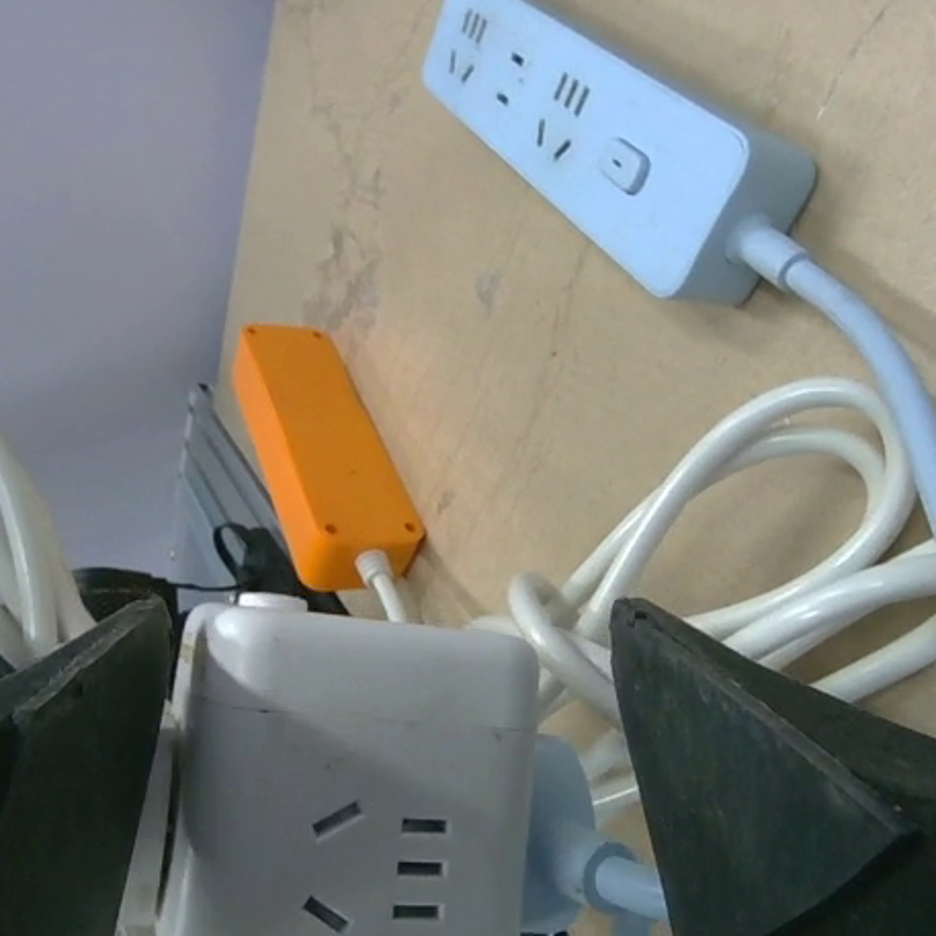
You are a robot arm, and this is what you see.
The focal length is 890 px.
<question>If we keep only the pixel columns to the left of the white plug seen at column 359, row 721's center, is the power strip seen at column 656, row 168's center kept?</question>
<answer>no</answer>
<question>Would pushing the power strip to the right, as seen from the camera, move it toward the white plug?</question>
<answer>no</answer>
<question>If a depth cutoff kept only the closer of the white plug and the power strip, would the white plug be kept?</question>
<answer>yes</answer>
